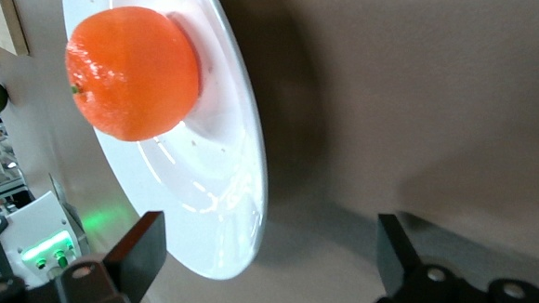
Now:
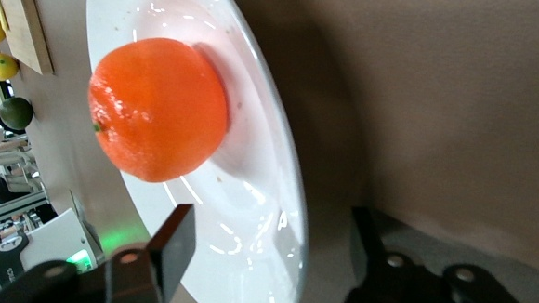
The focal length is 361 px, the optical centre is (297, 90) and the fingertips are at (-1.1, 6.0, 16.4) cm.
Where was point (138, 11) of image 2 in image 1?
out of view
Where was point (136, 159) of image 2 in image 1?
[112, 117]
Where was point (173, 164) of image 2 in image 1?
[148, 123]
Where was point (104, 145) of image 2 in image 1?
[81, 106]
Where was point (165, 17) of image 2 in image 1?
out of view
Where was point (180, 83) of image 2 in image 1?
[153, 46]
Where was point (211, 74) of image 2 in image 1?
[183, 40]
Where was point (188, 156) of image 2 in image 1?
[162, 115]
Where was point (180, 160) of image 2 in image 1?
[155, 118]
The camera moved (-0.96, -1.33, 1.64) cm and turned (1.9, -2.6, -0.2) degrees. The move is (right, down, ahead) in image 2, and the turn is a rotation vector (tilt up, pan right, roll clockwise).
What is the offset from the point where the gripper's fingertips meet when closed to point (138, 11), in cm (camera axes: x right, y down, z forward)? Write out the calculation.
In image 1: out of view, so can't triangulate
Depth by eye ≈ 22.7 cm
Right of the camera = (x − centre x) × depth / focal length = (138 − 297) × 22.7 / 361 = -10.0 cm
Down from the camera = (y − centre y) × depth / focal length = (11 − 90) × 22.7 / 361 = -5.0 cm
From the fingertips = (right, down, depth) − fingertips = (-10.0, -5.0, 22.7) − (-1.1, 6.0, 16.4) = (-8.9, -11.0, 6.3) cm
Between the fingers? no
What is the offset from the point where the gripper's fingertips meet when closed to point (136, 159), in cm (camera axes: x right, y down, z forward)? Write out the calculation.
In image 1: (112, 117)
Lens distortion: small
With the camera's turn undone = (112, 117) rotated by (-1.9, 2.6, 0.2) degrees = (132, 128)
Shift in y = 128 − 159 = -31 px
Pixels from centre = 128 − 90 = 38 px
Depth = (focal length × move down − pixels from centre × move ahead) / shift = (361 × (-1.33) − 38 × 1.64) / (-31) = (-480.13 − 62.32) / (-31) = -542.45 / (-31) = 17.5 cm
Right of the camera = (x − centre x) × depth / focal length = (136 − 297) × 17.5 / 361 = -7.8 cm
Down from the camera = (y − centre y) × depth / focal length = (159 − 90) × 17.5 / 361 = 3.3 cm
From the fingertips = (right, down, depth) − fingertips = (-7.8, 3.3, 17.5) − (-1.1, 6.0, 16.4) = (-6.7, -2.7, 1.1) cm
Between the fingers? no
